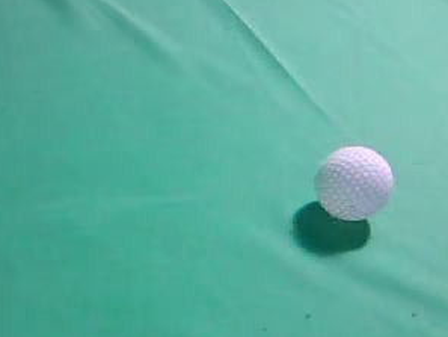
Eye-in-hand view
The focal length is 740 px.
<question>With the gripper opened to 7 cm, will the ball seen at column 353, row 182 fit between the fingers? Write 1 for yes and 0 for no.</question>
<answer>1</answer>
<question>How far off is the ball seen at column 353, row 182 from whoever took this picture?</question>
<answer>38.5 cm.</answer>
